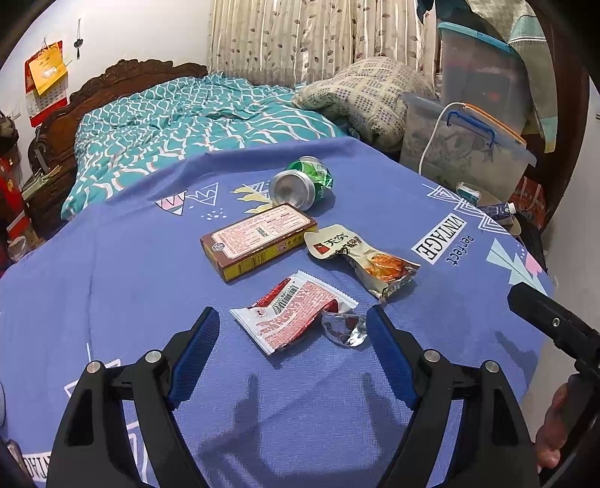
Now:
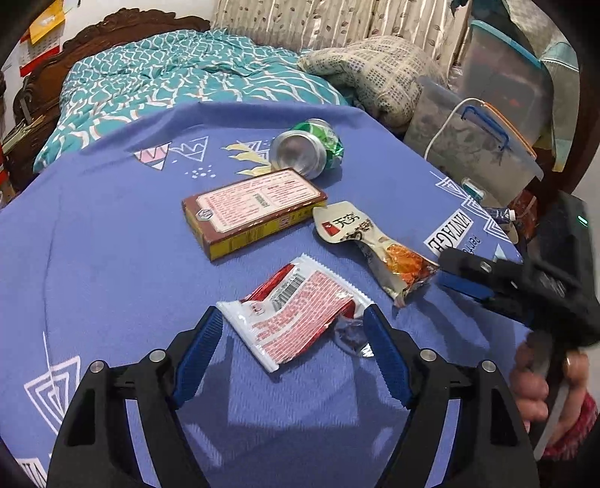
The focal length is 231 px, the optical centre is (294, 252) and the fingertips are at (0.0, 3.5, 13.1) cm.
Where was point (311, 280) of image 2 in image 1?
[302, 288]
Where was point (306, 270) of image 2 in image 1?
[300, 282]
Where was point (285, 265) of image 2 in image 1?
[283, 280]
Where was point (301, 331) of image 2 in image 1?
[294, 326]
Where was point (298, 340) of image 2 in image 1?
[291, 332]
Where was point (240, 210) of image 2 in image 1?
[245, 241]
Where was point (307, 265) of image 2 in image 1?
[301, 278]
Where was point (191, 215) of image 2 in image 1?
[208, 248]
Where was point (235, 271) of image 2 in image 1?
[245, 287]
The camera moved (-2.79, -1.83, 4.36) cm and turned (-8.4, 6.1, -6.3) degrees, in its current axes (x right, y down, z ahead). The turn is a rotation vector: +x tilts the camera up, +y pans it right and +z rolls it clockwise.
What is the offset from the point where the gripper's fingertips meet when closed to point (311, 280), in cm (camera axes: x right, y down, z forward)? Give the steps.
Same point in image 1: (302, 288)
Lens distortion: small
With the camera's turn undone = (302, 288) rotated by (8.4, -6.1, 6.3) degrees = (275, 253)
Parallax in x = 275 − 311 = -36 px
Pixels from centre = 275 − 294 = -19 px
Depth = (focal length × move right − pixels from centre × move ahead) ÷ parallax = (231 × (-2.79) − (-19) × 4.36) ÷ (-36) = (-644.49 − (-82.84)) ÷ (-36) = -561.65 ÷ (-36) = 15.6 cm
Right of the camera = (x − centre x) × depth ÷ focal length = (311 − 294) × 15.6 ÷ 231 = 1.1 cm
Down from the camera = (y − centre y) × depth ÷ focal length = (280 − 252) × 15.6 ÷ 231 = 1.9 cm
From the fingertips = (right, down, depth) − fingertips = (1.1, 1.9, 15.6) − (0.0, 3.5, 13.1) = (1.1, -1.6, 2.5) cm
Between the fingers? no
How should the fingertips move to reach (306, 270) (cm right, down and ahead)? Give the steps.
Same point in image 1: (300, 282)
Lens distortion: small
With the camera's turn undone = (300, 282) rotated by (8.4, -6.1, 6.3) degrees = (274, 247)
Parallax in x = 274 − 306 = -32 px
Pixels from centre = 274 − 294 = -20 px
Depth = (focal length × move right − pixels from centre × move ahead) ÷ parallax = (231 × (-2.79) − (-20) × 4.36) ÷ (-32) = (-644.49 − (-87.2)) ÷ (-32) = -557.29 ÷ (-32) = 17.4 cm
Right of the camera = (x − centre x) × depth ÷ focal length = (306 − 294) × 17.4 ÷ 231 = 0.9 cm
Down from the camera = (y − centre y) × depth ÷ focal length = (270 − 252) × 17.4 ÷ 231 = 1.4 cm
From the fingertips = (right, down, depth) − fingertips = (0.9, 1.4, 17.4) − (0.0, 3.5, 13.1) = (0.9, -2.1, 4.3) cm
Between the fingers? no
